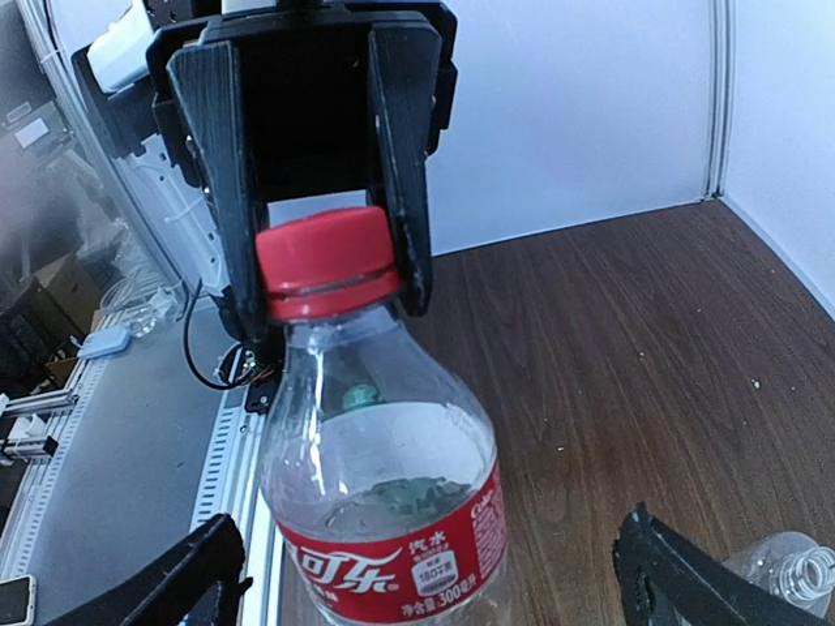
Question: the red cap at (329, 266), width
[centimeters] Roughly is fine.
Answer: Around 3 cm

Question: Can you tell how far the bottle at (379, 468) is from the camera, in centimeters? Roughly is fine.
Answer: Around 9 cm

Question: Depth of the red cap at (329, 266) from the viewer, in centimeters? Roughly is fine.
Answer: Around 8 cm

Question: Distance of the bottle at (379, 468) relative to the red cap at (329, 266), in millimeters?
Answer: Around 43 mm

